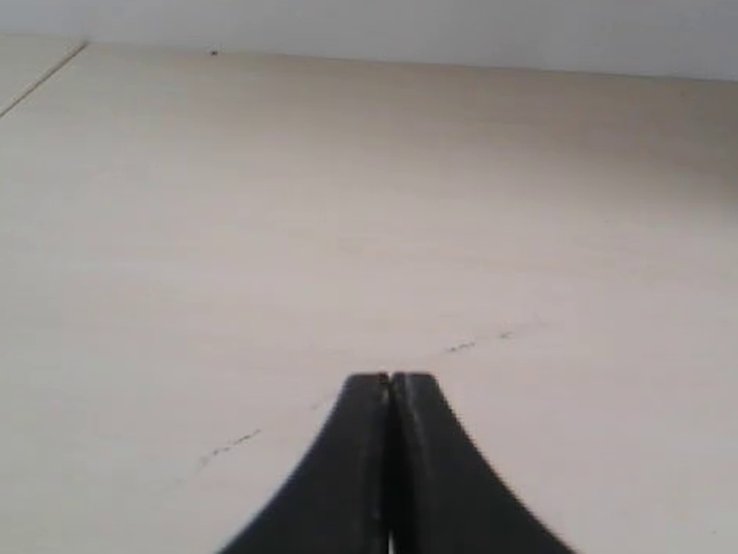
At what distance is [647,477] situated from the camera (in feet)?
1.06

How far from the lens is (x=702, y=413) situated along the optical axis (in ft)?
1.15

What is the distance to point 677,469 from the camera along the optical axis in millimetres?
326

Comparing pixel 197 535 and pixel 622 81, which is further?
pixel 622 81

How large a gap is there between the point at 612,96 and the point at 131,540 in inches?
18.99

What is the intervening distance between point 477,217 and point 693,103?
24.7cm

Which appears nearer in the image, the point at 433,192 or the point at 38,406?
the point at 38,406

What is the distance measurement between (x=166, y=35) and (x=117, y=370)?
41.1 centimetres

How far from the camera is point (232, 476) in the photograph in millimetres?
326

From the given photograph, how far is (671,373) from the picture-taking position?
368mm

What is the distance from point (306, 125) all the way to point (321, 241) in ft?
0.50

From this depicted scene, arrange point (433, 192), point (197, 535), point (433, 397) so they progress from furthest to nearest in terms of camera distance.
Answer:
point (433, 192) → point (197, 535) → point (433, 397)

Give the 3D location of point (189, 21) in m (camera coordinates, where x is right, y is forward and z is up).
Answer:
(-0.158, 0.674, 0.225)

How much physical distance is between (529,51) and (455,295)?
31.4 centimetres

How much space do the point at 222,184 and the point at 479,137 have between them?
0.19 meters

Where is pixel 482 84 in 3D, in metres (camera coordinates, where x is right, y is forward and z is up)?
(0.094, 0.632, 0.160)

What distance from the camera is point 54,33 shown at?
70.3cm

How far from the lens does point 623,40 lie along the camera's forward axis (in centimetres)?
62.2

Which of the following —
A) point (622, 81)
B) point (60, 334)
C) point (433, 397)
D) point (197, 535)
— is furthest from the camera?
point (622, 81)

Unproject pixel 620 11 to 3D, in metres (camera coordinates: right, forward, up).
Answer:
(0.202, 0.609, 0.213)

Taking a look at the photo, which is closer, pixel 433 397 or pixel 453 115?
pixel 433 397

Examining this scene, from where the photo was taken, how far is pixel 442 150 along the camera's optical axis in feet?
1.78

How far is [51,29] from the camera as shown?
70.2 cm
